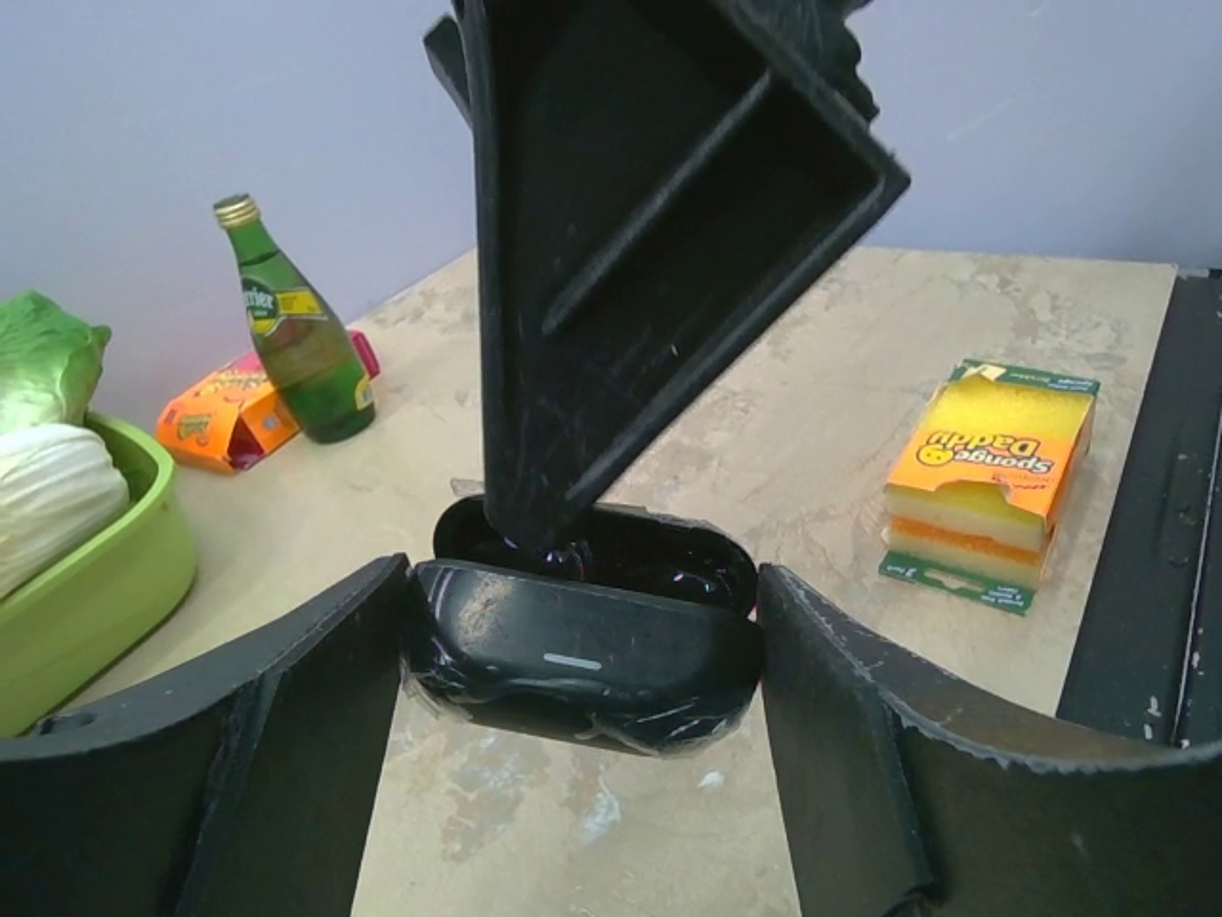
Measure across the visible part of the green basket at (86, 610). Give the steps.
Actual size ≈ 16.1 cm
Edge pixels: (35, 721), (163, 450)
Size in pixels = √((163 - 35)² + (721 - 450)²) = 300 px
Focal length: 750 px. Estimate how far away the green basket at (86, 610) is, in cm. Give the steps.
Depth = focal length × actual size / size in pixels = 750 × 16.1 / 300 = 40.3 cm
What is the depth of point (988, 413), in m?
0.38
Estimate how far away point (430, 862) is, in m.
0.30
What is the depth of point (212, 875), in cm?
7.5
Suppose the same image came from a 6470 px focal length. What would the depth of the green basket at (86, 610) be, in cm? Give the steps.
Depth = focal length × actual size / size in pixels = 6470 × 16.1 / 300 = 347.2 cm
